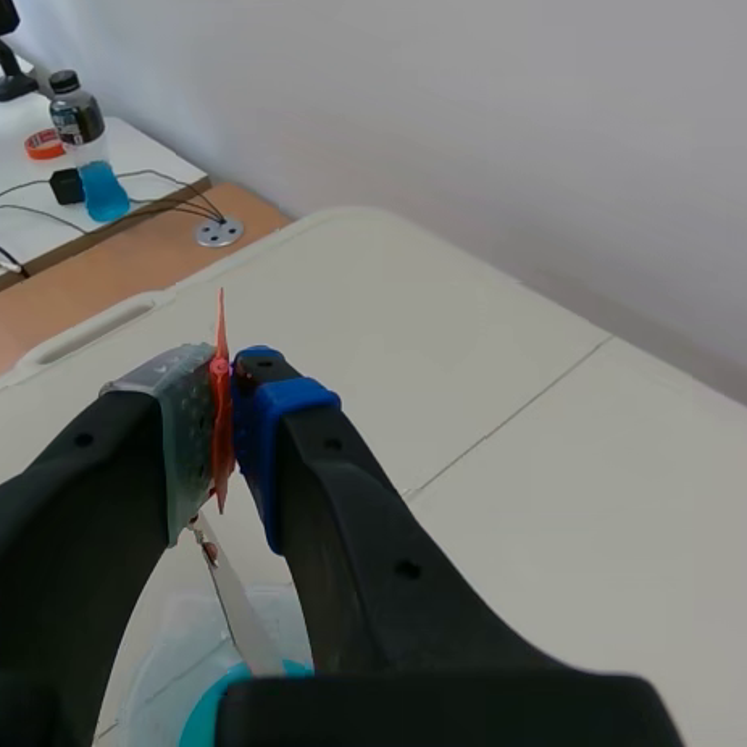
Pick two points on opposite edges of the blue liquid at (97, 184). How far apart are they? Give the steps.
Real span: about 9.0 cm
Edges: (88, 165), (115, 218)
Apparent span = sqrt((115 - 88)^2 + (218 - 165)^2) = 59 px
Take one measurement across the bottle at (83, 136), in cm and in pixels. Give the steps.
Real span: about 22.7 cm
Edges: (62, 71), (111, 219)
Apparent span = sqrt((111 - 62)^2 + (219 - 71)^2) = 156 px
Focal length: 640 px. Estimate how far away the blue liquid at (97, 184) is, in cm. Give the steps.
Depth = focal length * real span / apparent span = 640 * 9.0 / 59 = 97.6 cm
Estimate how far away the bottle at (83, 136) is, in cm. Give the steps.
Depth = focal length * real span / apparent span = 640 * 22.7 / 156 = 93.1 cm
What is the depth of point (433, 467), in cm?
37.7
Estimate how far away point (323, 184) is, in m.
0.861
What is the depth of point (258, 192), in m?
1.019
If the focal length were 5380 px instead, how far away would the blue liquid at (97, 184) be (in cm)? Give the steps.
Depth = focal length * real span / apparent span = 5380 * 9.0 / 59 = 820.7 cm
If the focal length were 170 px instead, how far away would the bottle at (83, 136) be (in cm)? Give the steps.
Depth = focal length * real span / apparent span = 170 * 22.7 / 156 = 24.7 cm
